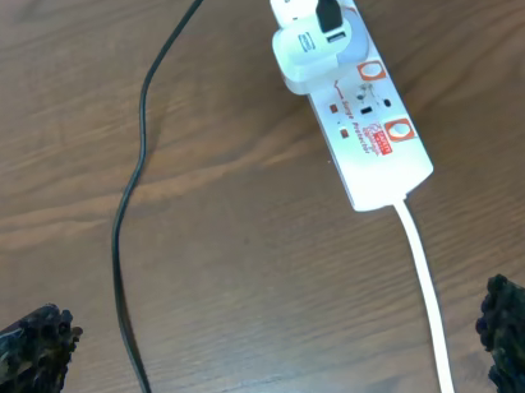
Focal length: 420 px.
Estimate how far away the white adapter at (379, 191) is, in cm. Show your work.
True size ≈ 6.5 cm
Endpoints: (352, 205), (431, 166)
Size in pixels = √((431 − 352)² + (205 − 166)²) = 88 px
Depth = focal length × true size / size in pixels = 420 × 6.5 / 88 = 31.0 cm
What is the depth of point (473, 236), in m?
0.309
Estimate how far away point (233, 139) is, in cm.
35.9
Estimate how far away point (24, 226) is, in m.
0.371
